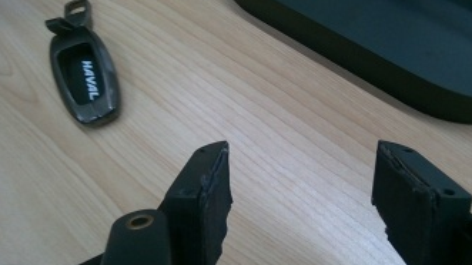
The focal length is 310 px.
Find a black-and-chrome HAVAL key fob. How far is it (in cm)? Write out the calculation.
Pixel: (80, 57)
Endpoints: (53, 74), (108, 55)
Span in the image = sqrt((108 - 53)^2 + (74 - 55)^2) = 58 px
Real span ≈ 4.0 cm
Distance = focal length * real span / span in the image = 310 * 4.0 / 58 = 21.4 cm
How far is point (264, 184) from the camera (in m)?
0.196
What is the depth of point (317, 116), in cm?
21.6
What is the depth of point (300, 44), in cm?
24.5
